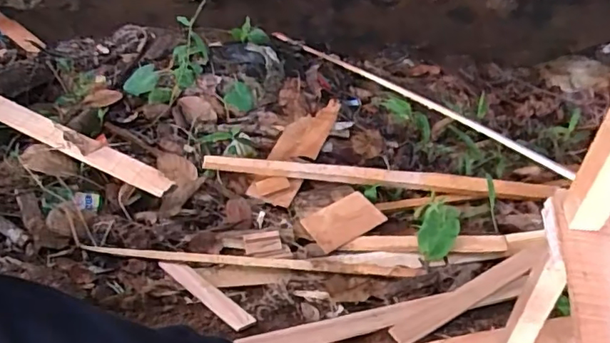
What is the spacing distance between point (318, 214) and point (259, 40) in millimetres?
616

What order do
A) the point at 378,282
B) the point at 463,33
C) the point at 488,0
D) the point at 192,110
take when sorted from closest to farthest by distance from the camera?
the point at 378,282
the point at 192,110
the point at 463,33
the point at 488,0

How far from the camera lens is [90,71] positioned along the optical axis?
4.587 feet

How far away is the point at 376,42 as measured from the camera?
1930mm

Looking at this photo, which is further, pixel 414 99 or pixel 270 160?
pixel 414 99

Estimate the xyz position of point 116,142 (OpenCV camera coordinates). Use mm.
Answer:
(-432, -65, 1218)

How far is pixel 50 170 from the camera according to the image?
1.123 metres

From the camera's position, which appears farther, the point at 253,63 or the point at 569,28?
the point at 569,28

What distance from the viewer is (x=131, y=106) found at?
134.5 centimetres

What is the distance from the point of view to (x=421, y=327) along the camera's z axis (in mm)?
872

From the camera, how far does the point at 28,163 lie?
1111mm

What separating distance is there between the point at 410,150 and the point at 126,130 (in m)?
0.697

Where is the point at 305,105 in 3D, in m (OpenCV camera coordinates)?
(0.000, -0.171, 1.409)

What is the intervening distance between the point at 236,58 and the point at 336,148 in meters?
0.375

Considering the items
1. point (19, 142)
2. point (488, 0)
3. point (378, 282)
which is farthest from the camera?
point (488, 0)

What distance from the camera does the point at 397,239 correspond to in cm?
109.3

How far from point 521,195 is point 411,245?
1.160 ft

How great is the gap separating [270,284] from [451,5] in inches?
58.33

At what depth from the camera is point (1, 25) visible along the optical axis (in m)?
1.817

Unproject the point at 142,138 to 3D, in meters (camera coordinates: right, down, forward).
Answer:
(-0.389, -0.078, 1.272)

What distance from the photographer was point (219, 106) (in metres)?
1.369

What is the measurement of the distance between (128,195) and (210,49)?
527 millimetres

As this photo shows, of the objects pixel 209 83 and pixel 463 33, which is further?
pixel 463 33
